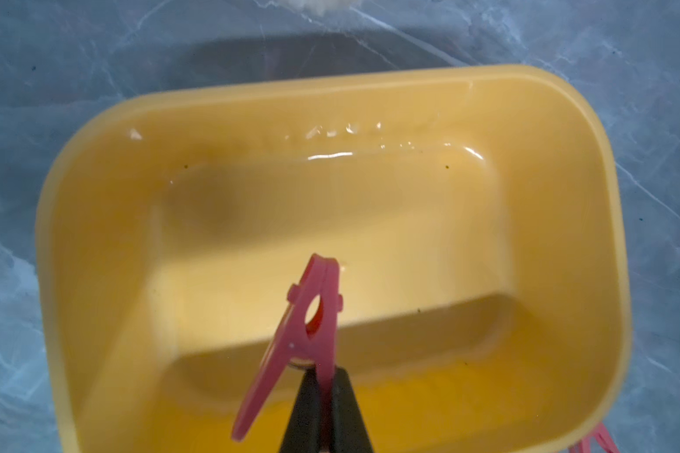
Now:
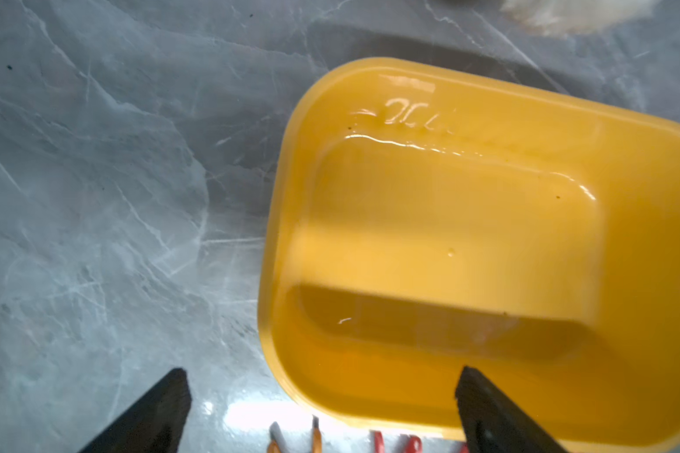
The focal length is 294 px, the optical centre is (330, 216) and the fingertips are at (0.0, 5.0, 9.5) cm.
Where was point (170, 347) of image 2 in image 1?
out of view
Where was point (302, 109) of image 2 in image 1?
[52, 186]
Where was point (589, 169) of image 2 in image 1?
[467, 128]
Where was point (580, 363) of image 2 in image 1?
[509, 337]
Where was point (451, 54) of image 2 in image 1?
[289, 43]
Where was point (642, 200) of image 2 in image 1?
[523, 150]
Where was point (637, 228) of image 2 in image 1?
[527, 181]
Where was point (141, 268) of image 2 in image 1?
out of view
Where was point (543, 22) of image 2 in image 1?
out of view
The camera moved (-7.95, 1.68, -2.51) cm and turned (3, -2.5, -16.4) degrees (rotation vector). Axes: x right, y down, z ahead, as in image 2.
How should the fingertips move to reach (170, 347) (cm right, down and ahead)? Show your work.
Same point in image 1: out of view, so can't triangulate
Estimated depth ≈ 19.1 cm
Right of the camera ≈ -10.4 cm
Down from the camera ≈ 7.9 cm
Offset = (right, down, depth) - fingertips = (-10.4, 7.9, 19.1) - (0.0, 5.0, 9.5) = (-10.4, 2.9, 9.6) cm
Is that point where the fingertips would close? no
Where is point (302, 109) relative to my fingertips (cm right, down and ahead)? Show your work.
Same point in image 1: (52, 186)
Lens distortion: small
Without the rotation = (52, 186) rotated by (-3, 2.5, 16.4) degrees = (94, 130)
Disparity in x = 94 - 302 = -208 px
Pixels from centre = 94 - 330 = -236 px
Depth = (focal length × move right - pixels from centre × move ahead) / disparity = (294 × (-7.95) - (-236) × (-2.51)) / (-208) = (-2337.3 - 592.36) / (-208) = -2929.66 / (-208) = 14.1 cm
Right of the camera ≈ -1.3 cm
Down from the camera ≈ -4.8 cm
Offset = (right, down, depth) - fingertips = (-1.3, -4.8, 14.1) - (0.0, 5.0, 9.5) = (-1.3, -9.8, 4.6) cm
Is that point where the fingertips would close? no
